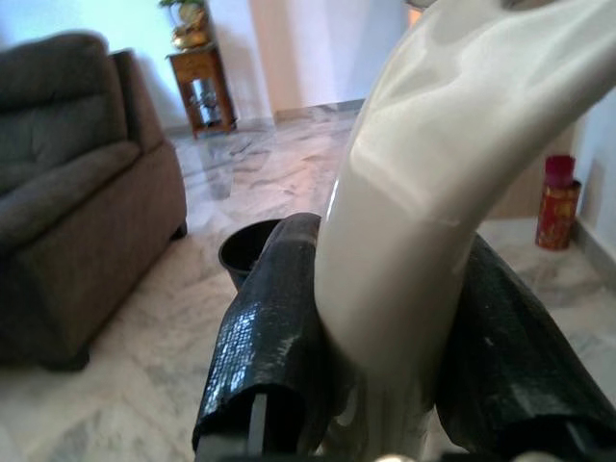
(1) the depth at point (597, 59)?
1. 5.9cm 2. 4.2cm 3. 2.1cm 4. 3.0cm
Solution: 1
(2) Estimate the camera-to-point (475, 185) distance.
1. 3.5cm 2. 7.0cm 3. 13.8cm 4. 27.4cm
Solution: 2
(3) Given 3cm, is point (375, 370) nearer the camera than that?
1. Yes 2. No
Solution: 2
